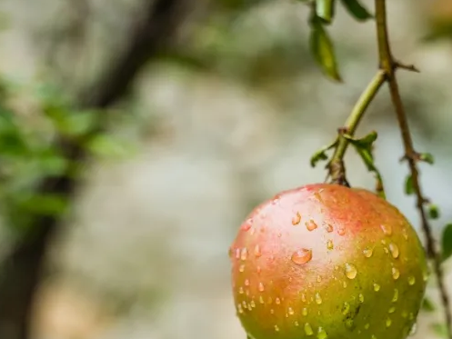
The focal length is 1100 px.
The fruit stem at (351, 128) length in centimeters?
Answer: 4 centimetres
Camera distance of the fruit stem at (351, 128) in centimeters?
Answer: 32 centimetres
